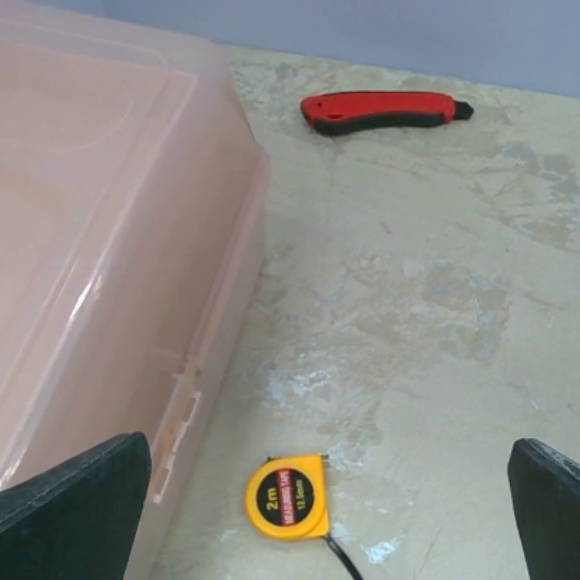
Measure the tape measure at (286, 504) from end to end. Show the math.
Real size ≈ 5.5 cm
Edge pixels: (283, 458), (289, 539)
Size in the image = √((289 − 283)² + (539 − 458)²) = 81 px
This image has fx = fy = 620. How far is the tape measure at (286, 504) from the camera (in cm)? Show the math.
Depth = focal length × real size ÷ size in the image = 620 × 5.5 ÷ 81 = 42.1 cm
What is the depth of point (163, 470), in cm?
33.9
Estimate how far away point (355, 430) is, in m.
0.465
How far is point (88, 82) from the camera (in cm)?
31.7
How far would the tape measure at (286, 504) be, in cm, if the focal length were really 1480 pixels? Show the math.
Depth = focal length × real size ÷ size in the image = 1480 × 5.5 ÷ 81 = 100.5 cm
